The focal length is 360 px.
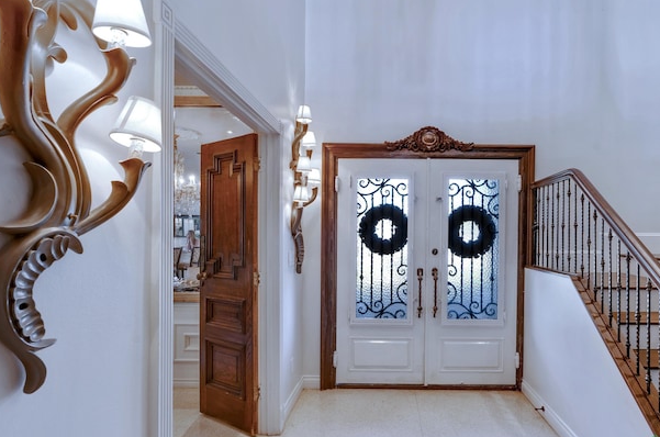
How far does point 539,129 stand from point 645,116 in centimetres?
103

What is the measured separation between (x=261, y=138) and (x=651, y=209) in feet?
12.1

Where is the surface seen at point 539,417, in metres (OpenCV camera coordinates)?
(1.70, 1.61, 2.83)

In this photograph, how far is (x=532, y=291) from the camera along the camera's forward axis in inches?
125

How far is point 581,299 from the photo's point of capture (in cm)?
235

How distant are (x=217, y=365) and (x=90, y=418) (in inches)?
74.1

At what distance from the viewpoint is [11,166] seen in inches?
30.5

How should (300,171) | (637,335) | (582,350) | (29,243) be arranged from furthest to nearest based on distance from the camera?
(300,171) → (582,350) → (637,335) → (29,243)

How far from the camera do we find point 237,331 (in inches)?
104

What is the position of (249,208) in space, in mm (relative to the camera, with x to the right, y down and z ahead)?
(-581, -75, 2613)

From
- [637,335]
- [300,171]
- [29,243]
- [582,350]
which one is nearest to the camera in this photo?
[29,243]

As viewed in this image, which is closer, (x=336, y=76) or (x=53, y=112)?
(x=53, y=112)

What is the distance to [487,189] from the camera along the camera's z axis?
3401mm

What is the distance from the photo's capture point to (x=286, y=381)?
2.85 m

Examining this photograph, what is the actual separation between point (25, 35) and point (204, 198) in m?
2.22

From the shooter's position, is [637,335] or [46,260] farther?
[637,335]

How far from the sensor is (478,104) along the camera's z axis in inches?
135

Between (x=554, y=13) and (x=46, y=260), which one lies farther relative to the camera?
(x=554, y=13)

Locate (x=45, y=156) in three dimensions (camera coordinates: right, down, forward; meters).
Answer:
(-0.62, -0.13, 0.79)

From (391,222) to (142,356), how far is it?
8.44ft

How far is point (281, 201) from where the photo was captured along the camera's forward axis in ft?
8.90

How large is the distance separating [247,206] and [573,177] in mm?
2375

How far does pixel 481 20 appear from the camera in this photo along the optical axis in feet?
11.4
